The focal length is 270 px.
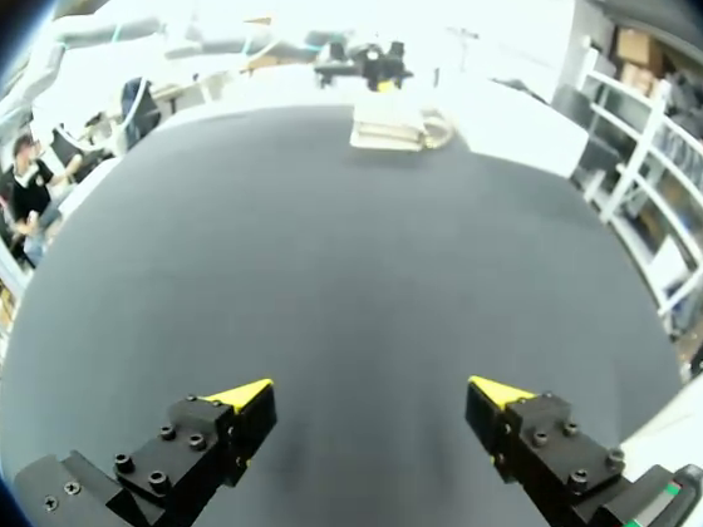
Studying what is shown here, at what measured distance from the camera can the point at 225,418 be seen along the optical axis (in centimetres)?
7.0

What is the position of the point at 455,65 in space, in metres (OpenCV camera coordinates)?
(0.802, -1.656, 1.630)

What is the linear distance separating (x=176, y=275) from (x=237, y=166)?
24.3 cm

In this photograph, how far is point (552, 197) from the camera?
0.42 m

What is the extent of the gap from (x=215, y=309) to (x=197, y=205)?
0.20 metres

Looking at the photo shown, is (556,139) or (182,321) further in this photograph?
(556,139)

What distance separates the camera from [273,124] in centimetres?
56.6

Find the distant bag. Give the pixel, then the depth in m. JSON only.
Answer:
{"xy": [394, 122], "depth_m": 0.439}

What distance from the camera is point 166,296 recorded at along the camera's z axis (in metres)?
0.24

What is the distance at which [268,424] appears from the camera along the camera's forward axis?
10.0cm

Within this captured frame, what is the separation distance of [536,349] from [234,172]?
0.49 meters

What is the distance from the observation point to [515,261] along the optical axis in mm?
289

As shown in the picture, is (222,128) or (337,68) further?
(337,68)

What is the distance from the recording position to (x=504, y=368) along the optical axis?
0.655ft

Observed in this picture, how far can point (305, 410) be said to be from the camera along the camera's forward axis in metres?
0.18

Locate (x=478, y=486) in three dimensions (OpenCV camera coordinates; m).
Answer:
(0.095, 0.168, 0.132)

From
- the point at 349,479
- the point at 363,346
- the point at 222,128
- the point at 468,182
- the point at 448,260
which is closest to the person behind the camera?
the point at 349,479

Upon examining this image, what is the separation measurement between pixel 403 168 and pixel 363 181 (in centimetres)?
8.3
